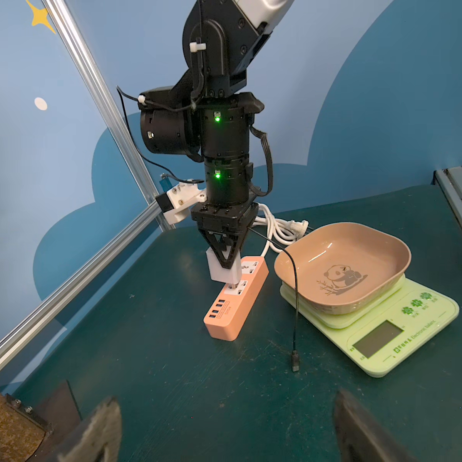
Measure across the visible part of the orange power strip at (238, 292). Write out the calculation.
Physical span ≈ 14.9 cm
Endpoints: (215, 338), (257, 256)
Span in pixels = √((257 - 215)² + (338 - 256)²) = 92 px
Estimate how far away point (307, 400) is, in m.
0.278
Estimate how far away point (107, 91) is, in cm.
65.9
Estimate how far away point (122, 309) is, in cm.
53.8
